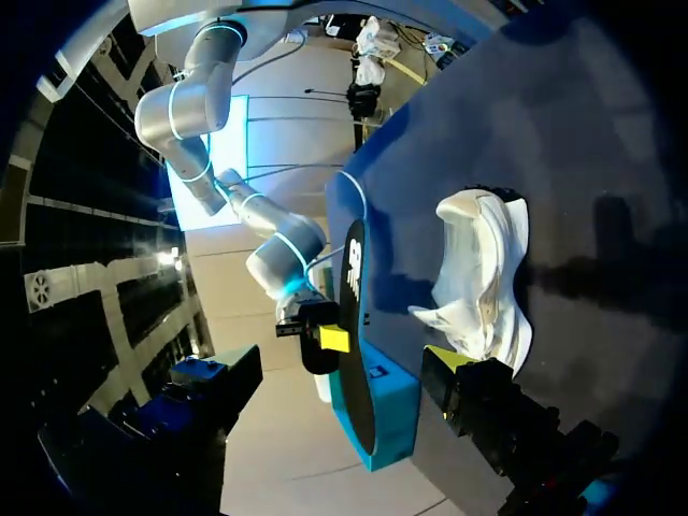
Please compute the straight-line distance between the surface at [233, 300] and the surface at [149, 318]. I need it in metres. 3.642 m
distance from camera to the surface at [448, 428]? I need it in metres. 0.356 m
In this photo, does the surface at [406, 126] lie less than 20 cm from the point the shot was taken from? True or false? false
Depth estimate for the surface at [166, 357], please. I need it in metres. 4.076 m
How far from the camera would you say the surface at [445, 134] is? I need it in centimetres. 32.8 cm
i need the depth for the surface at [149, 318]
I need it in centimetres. 371.1 cm
